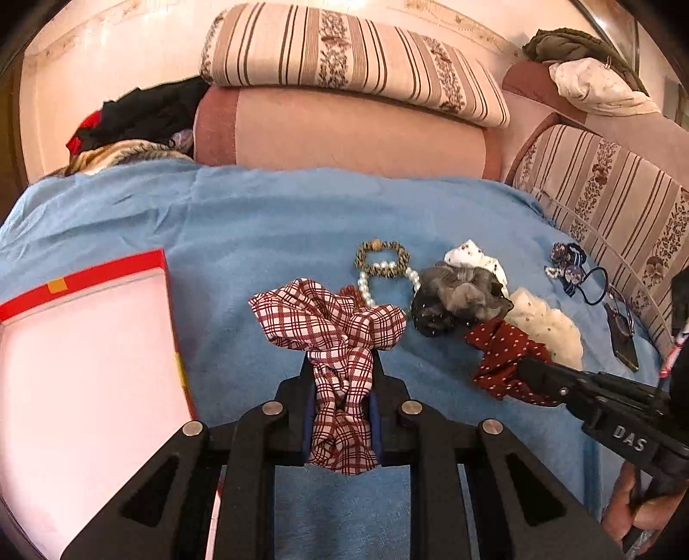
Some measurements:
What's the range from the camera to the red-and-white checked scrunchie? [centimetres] 10.3 cm
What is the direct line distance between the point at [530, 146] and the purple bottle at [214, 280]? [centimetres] I don't see any purple bottle in this image.
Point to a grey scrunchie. [456, 297]
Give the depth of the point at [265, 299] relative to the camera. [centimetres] 10.3 cm
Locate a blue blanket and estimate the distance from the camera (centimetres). [258, 224], 30.1 cm
